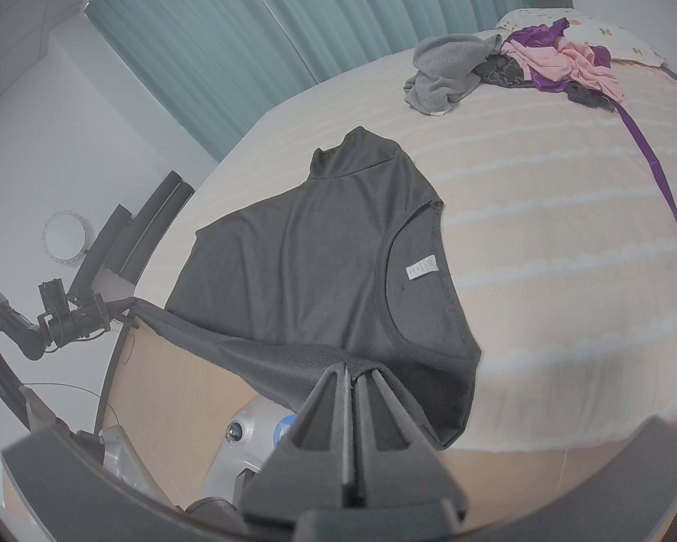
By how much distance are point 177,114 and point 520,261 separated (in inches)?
117.88

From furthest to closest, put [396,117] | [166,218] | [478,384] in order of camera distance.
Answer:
[166,218]
[396,117]
[478,384]

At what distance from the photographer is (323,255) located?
0.289m

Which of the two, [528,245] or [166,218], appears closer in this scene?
[528,245]

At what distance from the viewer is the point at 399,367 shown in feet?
0.585

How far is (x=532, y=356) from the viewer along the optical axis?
130 mm

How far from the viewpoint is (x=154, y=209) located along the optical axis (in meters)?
1.745

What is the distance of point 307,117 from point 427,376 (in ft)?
2.791

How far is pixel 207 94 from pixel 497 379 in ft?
8.641

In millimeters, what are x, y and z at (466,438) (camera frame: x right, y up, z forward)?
(96, -131, 130)

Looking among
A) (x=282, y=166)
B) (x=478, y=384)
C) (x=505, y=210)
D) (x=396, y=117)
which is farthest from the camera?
(x=282, y=166)

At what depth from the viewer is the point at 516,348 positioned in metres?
0.141

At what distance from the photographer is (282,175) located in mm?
493

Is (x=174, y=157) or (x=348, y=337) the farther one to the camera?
(x=174, y=157)

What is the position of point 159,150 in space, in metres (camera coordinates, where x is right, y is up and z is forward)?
(-1.913, 1.218, 1.706)

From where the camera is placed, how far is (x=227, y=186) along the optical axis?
677 mm

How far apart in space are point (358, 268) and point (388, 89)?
1.968 ft

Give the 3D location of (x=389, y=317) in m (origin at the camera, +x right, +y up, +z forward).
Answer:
(0.049, -0.045, 0.205)

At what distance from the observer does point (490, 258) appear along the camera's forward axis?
18.5 centimetres

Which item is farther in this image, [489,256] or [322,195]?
[322,195]

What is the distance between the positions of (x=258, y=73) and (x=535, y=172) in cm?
207.1

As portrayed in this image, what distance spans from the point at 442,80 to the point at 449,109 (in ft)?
0.190

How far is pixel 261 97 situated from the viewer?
1530 millimetres
